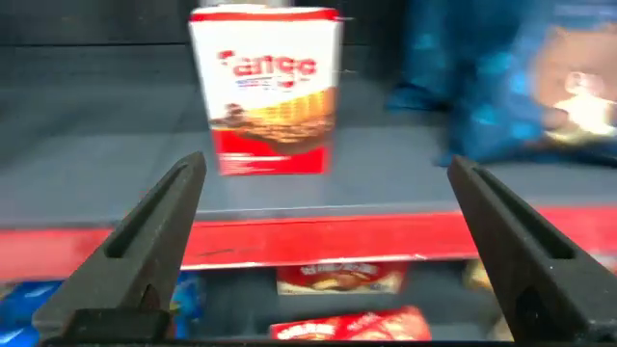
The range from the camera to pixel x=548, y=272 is 7.1 cm.
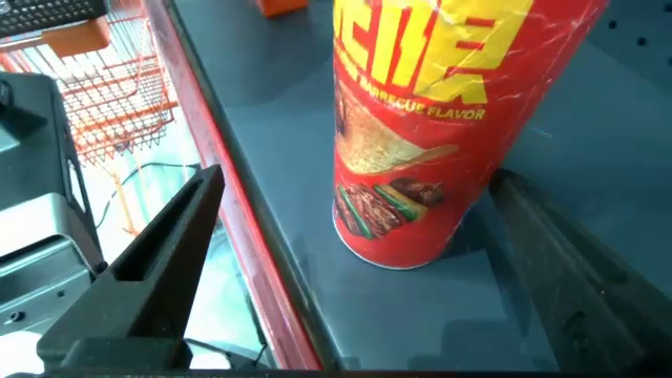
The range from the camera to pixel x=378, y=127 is 10.4 cm.
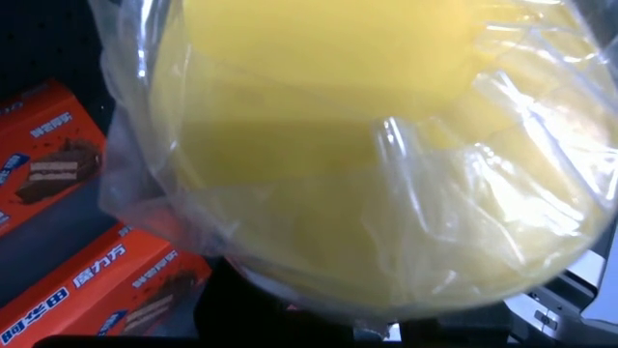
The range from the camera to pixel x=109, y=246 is 20.9 cm.
